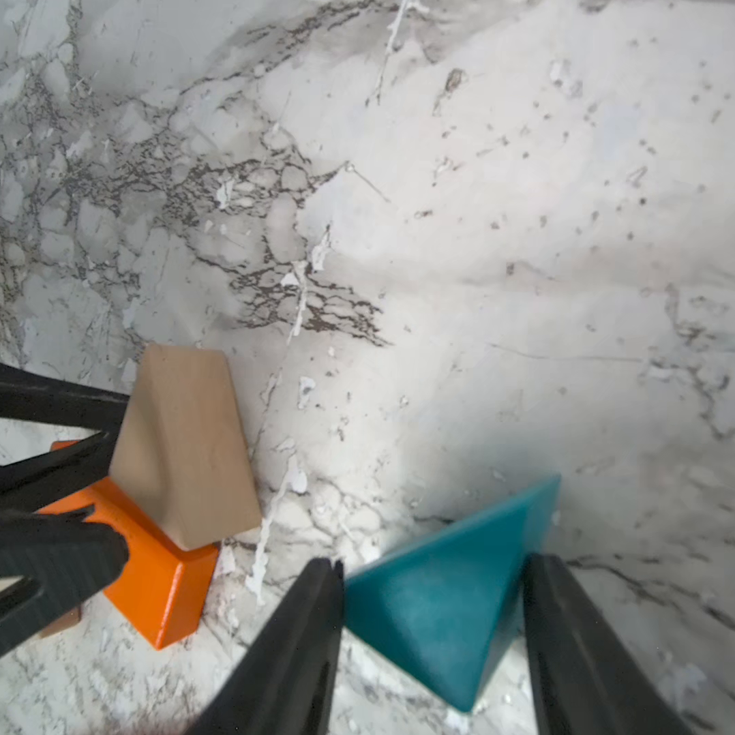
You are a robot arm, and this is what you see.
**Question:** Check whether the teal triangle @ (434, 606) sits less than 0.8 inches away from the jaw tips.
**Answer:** yes

